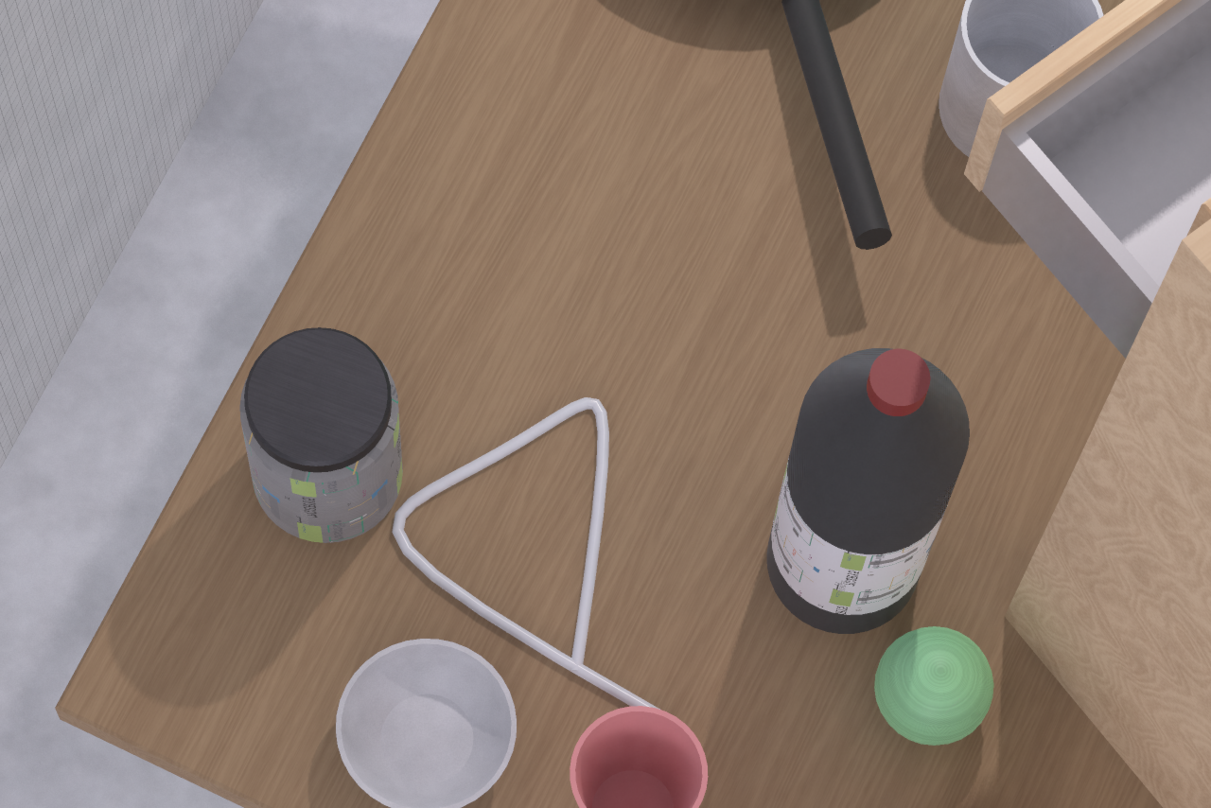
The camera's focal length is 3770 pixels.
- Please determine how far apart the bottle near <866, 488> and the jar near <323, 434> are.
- Around 0.31 m.
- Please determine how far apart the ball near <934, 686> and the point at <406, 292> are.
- Around 0.39 m.
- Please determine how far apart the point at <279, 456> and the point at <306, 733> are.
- Around 0.18 m.
